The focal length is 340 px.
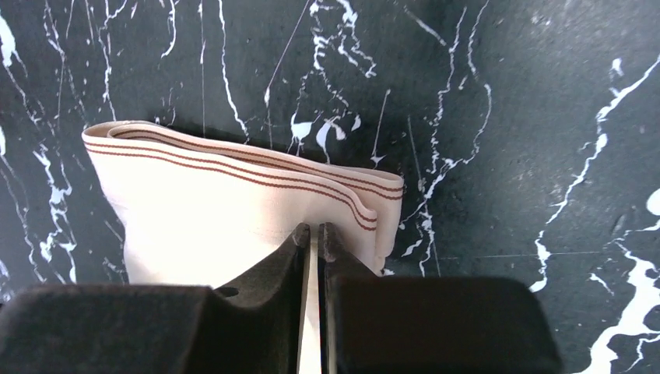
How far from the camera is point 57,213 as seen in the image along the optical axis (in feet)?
0.772

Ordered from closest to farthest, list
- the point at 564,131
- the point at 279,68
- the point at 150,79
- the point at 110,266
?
1. the point at 564,131
2. the point at 279,68
3. the point at 150,79
4. the point at 110,266

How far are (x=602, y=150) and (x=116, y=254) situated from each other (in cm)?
27.2

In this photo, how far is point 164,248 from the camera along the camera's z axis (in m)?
0.198

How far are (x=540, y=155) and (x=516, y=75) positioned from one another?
29mm

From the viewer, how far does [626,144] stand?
104 mm

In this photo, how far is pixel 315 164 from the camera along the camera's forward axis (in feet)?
0.456

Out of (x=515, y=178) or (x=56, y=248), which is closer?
(x=515, y=178)

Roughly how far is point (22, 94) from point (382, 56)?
0.691 feet

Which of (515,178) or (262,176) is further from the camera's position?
(262,176)

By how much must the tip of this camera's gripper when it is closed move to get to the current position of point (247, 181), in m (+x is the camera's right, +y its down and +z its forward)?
(-0.029, -0.021, 0.001)

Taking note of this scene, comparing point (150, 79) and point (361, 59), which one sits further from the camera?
point (150, 79)

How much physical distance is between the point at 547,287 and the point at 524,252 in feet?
0.062

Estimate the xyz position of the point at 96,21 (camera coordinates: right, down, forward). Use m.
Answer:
(-0.108, -0.078, 0.154)

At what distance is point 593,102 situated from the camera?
102 millimetres

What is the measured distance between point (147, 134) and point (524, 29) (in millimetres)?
161

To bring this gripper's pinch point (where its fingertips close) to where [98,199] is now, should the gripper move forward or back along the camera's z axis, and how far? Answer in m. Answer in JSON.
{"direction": "forward", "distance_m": 0.062}

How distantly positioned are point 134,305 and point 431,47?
0.111 metres

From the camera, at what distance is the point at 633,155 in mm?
105

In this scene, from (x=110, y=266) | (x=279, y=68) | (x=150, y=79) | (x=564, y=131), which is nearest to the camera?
(x=564, y=131)

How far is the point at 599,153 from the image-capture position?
0.107m

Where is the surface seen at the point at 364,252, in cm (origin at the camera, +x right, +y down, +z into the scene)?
(1.4, 2.6, 13.9)

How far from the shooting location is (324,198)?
138 millimetres

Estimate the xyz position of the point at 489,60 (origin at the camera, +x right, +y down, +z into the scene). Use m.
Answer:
(0.051, -0.042, 0.107)

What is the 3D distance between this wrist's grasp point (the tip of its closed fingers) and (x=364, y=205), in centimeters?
2.8

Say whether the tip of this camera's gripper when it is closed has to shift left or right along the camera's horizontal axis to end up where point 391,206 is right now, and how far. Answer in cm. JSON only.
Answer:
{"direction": "right", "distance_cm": 3.2}

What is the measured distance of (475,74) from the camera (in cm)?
11.0
